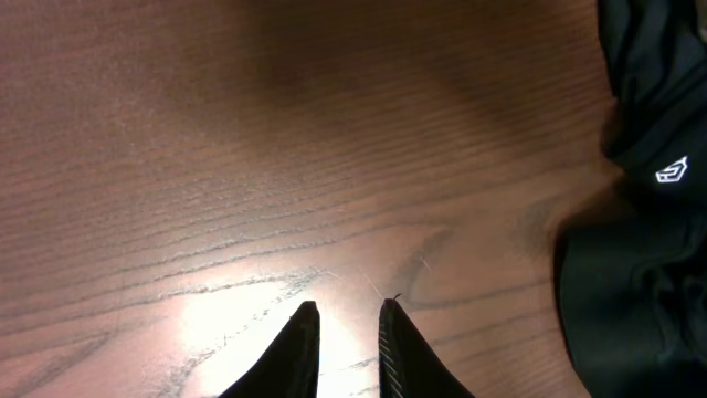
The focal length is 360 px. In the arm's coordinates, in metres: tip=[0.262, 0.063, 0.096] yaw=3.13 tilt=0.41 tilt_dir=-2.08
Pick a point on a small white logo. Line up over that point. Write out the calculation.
Small white logo: pixel (671, 173)
Spot straight below the gripper: (311, 246)
Offset right in the picture ≈ 0.216 m
Offset up in the picture ≈ 0.042 m
Picture right, in the arm's axes = (cos(yaw), sin(yaw)) = (cos(3.13), sin(3.13)) = (-1.000, 0.012)
Picture up, in the arm's axes = (-sin(yaw), cos(yaw)) = (-0.012, -1.000)
Move = offset right * picture right + offset up * picture up = 0.216 * (-1.000, 0.012) + 0.042 * (-0.012, -1.000) = (-0.217, -0.039) m
Target = tip + move = (0.262, 0.063) + (-0.217, -0.039) = (0.045, 0.024) m
Length of the move = sqrt((-0.217)^2 + (-0.039)^2) = 0.220 m
Already lined up (within 0.02 m)? 0.220 >= 0.02, so no
